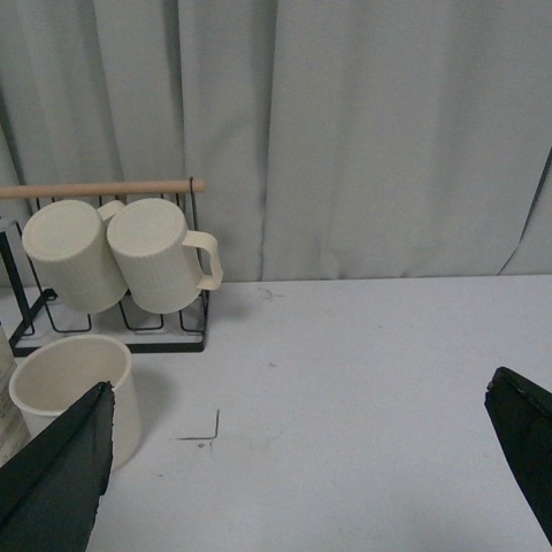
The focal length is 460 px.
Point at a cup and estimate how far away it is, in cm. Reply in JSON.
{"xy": [153, 244], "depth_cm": 42.1}
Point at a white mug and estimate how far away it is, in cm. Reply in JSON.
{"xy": [63, 238], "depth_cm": 42.4}
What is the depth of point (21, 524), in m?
0.066
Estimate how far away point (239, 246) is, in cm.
60.7
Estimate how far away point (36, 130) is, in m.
0.523
